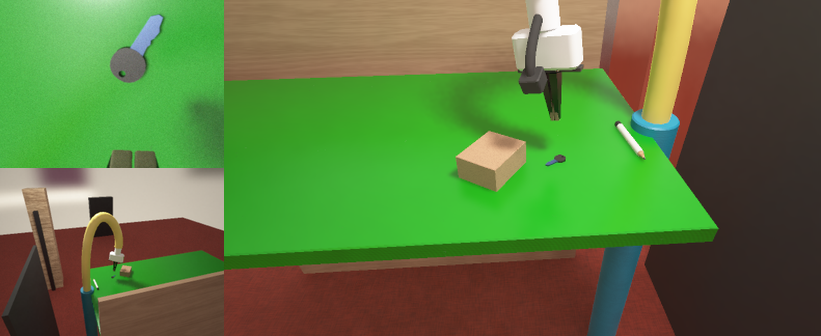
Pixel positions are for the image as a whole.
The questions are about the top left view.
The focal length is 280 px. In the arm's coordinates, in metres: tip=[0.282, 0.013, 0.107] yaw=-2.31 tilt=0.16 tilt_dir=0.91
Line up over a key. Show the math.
Key: at (135, 53)
Where the gripper would land: (155, 87)
Gap right in the picture ≈ -0.011 m
Gap up in the picture ≈ 0.020 m
Picture right, in the arm's axes = (cos(yaw), sin(yaw)) = (cos(-2.31), sin(-2.31)) = (-0.674, -0.739)
Picture up, in the arm's axes = (-sin(yaw), cos(yaw)) = (0.739, -0.674)
Move = gap right · picture right + gap up · picture up = -0.011 · (-0.674, -0.739) + 0.020 · (0.739, -0.674) = (0.022, -0.005) m
Target = tip + move = (0.282, 0.013) + (0.022, -0.005) = (0.304, 0.008) m
Length of the move = √(0.022² + (-0.005)²) = 0.023 m
Already lined up (within 0.02 m)? 0.023 ≥ 0.02, so no
